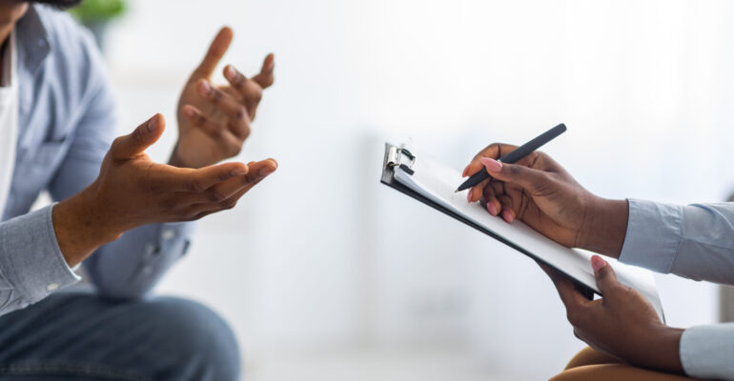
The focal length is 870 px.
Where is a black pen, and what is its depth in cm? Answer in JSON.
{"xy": [516, 154], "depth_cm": 89.6}
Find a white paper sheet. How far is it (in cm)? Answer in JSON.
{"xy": [518, 231], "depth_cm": 84.1}
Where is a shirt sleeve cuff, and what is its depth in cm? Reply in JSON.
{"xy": [652, 235], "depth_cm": 89.1}
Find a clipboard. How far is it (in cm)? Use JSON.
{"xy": [582, 284], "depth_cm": 79.1}
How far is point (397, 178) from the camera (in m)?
0.79
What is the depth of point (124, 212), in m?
0.83
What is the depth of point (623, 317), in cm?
76.5
